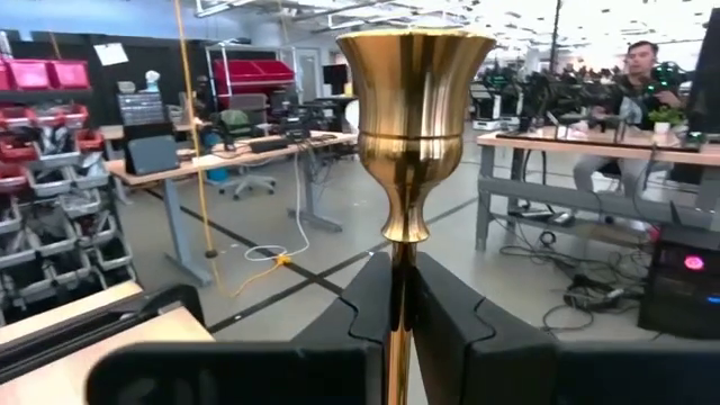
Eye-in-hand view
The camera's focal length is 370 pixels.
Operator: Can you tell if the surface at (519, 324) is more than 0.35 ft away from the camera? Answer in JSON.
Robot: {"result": false}
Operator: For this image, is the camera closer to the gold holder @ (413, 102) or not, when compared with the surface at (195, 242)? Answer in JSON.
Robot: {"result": true}
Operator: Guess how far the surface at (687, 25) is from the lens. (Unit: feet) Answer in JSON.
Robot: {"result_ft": 12.3}
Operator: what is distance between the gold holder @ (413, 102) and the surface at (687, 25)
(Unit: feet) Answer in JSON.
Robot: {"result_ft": 17.4}
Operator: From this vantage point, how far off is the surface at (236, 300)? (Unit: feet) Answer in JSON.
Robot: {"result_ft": 6.9}
